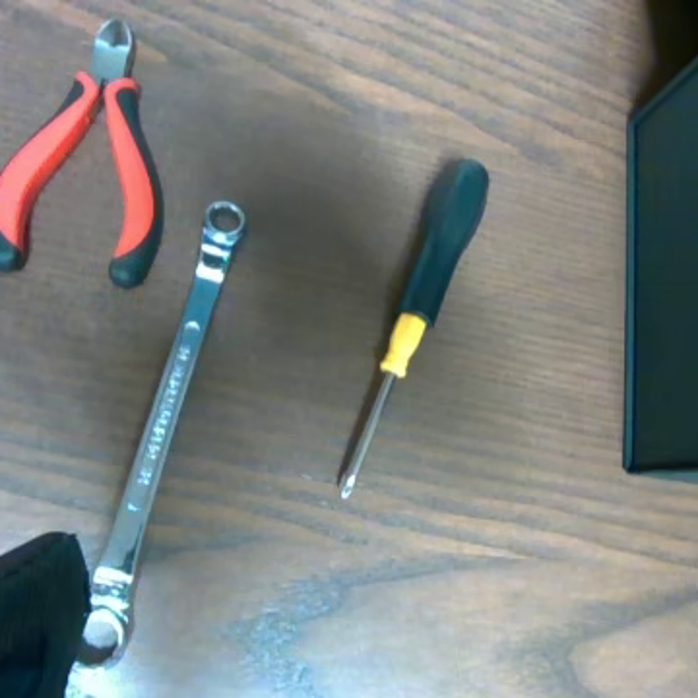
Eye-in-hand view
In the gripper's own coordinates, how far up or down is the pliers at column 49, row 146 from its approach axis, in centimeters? Up 3.9 centimeters
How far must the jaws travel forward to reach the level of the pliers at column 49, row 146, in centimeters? 16.4 centimeters
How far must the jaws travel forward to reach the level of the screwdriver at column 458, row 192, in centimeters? 19.3 centimeters
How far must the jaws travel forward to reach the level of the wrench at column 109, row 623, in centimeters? 7.3 centimeters
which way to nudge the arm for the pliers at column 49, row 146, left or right Left
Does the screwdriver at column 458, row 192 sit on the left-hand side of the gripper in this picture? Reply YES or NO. NO
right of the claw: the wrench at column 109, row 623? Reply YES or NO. NO
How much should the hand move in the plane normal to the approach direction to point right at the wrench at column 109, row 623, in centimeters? Left 9.3 centimeters / down 9.7 centimeters
